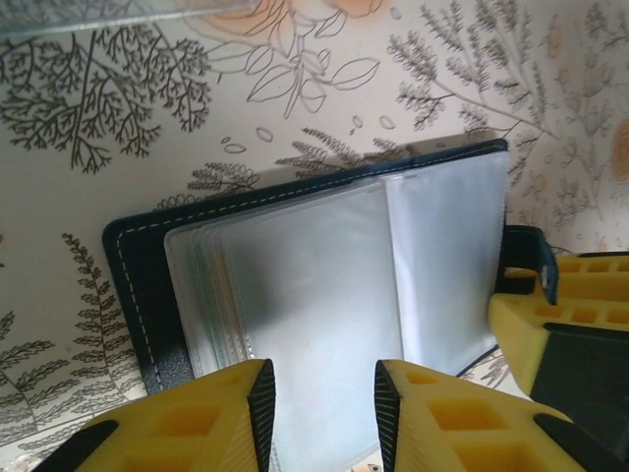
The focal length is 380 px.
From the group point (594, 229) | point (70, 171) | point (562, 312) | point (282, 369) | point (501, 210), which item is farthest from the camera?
point (594, 229)

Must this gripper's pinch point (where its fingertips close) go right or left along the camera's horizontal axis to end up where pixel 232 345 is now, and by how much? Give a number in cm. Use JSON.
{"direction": "left", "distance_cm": 2.7}

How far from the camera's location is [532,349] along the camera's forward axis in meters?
0.143

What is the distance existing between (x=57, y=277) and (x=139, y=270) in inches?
0.71

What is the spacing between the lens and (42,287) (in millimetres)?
90

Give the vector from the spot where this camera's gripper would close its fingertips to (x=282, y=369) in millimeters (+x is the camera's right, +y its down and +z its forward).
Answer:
(-13, 7, 27)

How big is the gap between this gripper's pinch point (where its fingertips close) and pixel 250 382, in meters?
0.023

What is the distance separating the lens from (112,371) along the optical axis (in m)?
0.101

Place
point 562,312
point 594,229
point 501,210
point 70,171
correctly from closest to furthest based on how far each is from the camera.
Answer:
1. point 70,171
2. point 562,312
3. point 501,210
4. point 594,229

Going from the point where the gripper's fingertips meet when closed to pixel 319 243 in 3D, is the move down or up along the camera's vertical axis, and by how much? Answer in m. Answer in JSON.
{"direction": "up", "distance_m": 0.032}

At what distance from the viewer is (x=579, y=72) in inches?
7.80

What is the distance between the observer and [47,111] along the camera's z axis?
0.085 meters

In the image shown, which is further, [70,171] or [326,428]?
[326,428]

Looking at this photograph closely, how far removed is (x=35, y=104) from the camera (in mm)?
84

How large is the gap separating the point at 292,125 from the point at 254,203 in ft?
0.089

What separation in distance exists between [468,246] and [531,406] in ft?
0.323

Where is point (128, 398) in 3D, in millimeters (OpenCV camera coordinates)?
(-52, 45, 104)

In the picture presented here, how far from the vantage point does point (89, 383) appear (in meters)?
0.099

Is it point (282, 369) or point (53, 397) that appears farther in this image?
point (282, 369)

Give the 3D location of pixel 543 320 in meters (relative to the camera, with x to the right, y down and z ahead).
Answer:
(0.086, 0.032, 0.144)

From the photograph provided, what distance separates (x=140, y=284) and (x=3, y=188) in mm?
36

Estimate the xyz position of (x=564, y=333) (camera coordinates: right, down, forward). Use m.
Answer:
(0.087, 0.034, 0.133)

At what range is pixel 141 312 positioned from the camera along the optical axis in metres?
0.101

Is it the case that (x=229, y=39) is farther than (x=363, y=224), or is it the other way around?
(x=363, y=224)

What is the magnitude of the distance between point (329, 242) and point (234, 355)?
0.147ft

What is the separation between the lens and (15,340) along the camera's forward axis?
89mm

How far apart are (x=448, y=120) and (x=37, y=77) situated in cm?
13.4
